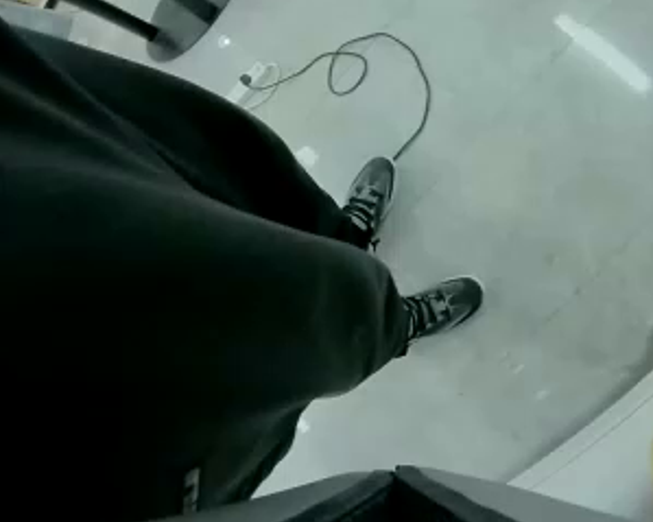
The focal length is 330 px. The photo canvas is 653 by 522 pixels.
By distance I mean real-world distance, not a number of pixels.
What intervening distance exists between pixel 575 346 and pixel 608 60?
2.241 ft

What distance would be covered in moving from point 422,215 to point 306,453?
797 mm

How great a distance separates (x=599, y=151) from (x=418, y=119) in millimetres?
435

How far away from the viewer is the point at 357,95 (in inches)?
34.72

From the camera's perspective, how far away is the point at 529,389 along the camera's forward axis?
0.64m

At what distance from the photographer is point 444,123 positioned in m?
0.75

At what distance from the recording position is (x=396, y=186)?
0.81 m

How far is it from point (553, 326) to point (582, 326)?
0.214 feet

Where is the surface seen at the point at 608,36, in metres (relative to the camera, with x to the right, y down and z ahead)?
(0.621, -0.569, 0.540)

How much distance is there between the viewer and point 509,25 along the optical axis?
66.2 centimetres

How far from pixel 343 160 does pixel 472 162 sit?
34.6 cm

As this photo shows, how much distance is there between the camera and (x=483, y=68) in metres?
0.70

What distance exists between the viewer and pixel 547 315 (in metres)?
0.62

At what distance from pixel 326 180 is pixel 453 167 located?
0.34 m

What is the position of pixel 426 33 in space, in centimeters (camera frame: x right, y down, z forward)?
(23.6, -60.7, 77.4)

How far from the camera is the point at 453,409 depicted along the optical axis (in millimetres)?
740

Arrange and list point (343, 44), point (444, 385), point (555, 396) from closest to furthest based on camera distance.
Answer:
point (555, 396) < point (444, 385) < point (343, 44)

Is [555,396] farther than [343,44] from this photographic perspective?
No

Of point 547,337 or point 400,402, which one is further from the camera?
point 400,402

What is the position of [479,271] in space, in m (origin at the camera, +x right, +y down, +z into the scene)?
(0.350, 0.020, 0.709)

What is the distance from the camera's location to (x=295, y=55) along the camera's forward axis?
99.8 centimetres

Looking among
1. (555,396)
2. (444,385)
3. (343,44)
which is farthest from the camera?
(343,44)

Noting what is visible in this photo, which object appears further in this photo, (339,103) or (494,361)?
(339,103)
